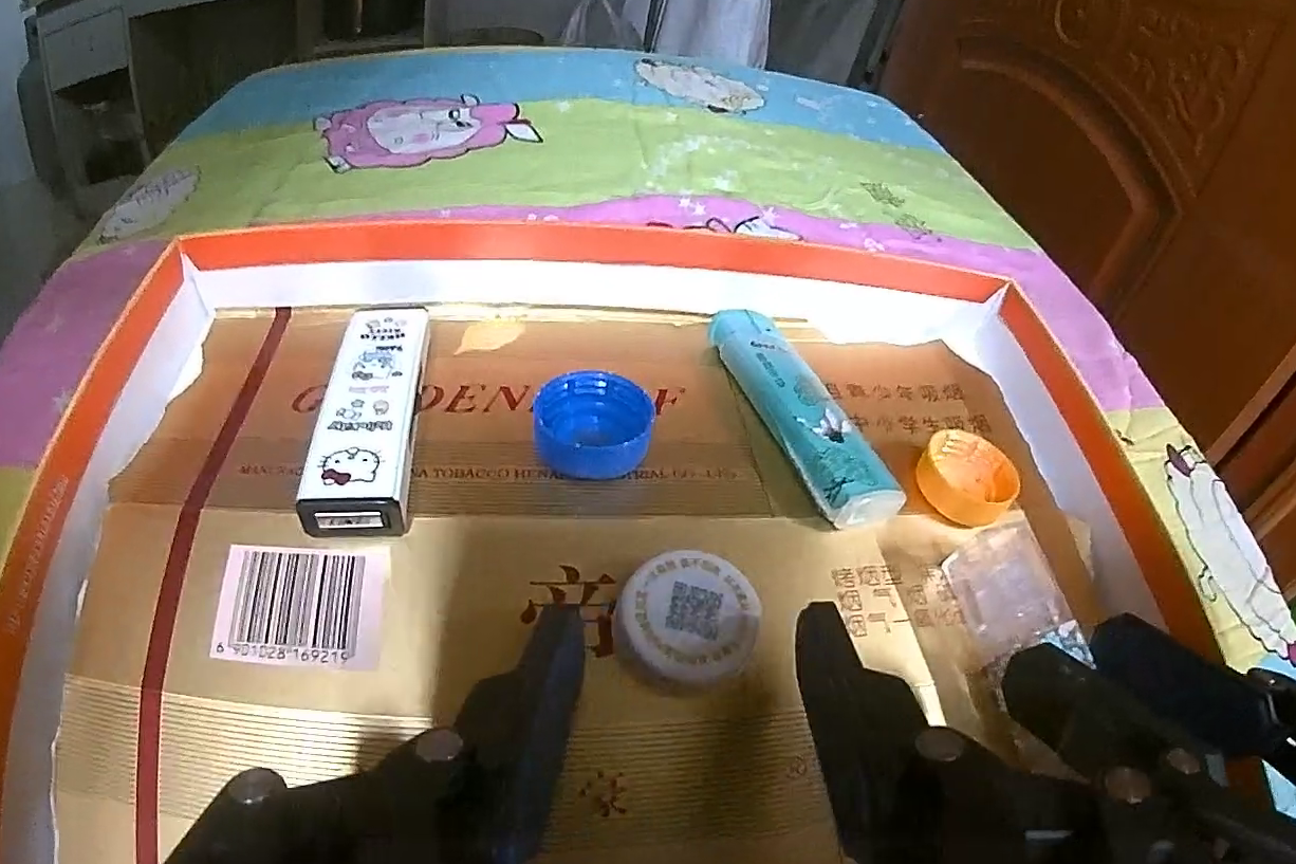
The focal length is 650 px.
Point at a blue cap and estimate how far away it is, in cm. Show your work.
Pixel: (593, 422)
Edges: (534, 425), (652, 425)
Apparent size = 652 - 534 = 118 px
Physical size ≈ 3.0 cm
Distance = focal length · physical size / apparent size = 650 · 3.0 / 118 = 16.5 cm
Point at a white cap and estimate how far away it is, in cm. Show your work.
Pixel: (687, 618)
Edges: (626, 586), (752, 649)
Apparent size = √((752 - 626)² + (649 - 586)²) = 141 px
Physical size ≈ 2.8 cm
Distance = focal length · physical size / apparent size = 650 · 2.8 / 141 = 12.9 cm
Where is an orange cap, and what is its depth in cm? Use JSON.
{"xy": [963, 474], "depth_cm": 17.3}
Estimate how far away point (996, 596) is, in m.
0.146
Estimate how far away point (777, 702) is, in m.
0.133
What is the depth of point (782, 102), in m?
0.415
